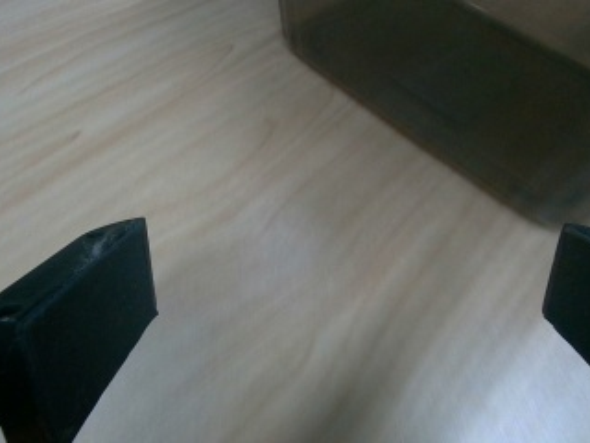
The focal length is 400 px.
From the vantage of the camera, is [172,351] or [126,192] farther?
[126,192]

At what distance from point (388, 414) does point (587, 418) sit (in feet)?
0.224

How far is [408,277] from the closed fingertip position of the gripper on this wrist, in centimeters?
5.8

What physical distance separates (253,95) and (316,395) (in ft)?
0.503

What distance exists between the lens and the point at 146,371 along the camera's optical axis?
0.141 m

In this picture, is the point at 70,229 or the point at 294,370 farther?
the point at 70,229

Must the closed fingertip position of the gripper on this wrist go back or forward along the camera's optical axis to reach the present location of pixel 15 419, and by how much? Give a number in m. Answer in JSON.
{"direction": "back", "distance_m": 0.056}

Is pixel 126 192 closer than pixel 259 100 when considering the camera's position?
Yes

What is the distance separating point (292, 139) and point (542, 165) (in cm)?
12.2

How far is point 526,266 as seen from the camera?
0.161 metres

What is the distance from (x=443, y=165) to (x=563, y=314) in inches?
4.80

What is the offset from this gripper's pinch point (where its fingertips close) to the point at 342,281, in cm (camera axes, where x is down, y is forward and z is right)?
(1.6, 4.5, 0.4)

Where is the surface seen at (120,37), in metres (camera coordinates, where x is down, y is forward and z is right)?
(-0.110, 0.243, -0.104)

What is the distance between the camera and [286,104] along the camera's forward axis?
21.2 cm

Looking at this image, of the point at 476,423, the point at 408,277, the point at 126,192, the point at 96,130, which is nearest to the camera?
the point at 476,423

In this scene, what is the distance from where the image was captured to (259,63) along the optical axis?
230mm

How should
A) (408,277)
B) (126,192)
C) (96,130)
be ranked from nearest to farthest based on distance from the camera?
(408,277)
(126,192)
(96,130)

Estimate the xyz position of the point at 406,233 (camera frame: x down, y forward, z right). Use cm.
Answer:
(0.5, 17.0, 4.8)

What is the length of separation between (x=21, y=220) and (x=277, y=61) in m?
0.152

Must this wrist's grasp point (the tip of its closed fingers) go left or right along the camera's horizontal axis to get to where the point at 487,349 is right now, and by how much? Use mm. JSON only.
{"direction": "right", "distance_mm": 56}

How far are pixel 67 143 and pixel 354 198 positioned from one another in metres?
0.142

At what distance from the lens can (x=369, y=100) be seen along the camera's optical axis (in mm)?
214

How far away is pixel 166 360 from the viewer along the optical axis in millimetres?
143

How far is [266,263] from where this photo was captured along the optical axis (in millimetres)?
163

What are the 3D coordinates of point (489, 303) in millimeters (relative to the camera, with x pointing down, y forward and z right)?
(32, 153, 76)

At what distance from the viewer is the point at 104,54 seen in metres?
0.235

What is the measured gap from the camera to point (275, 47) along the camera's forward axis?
0.782 feet
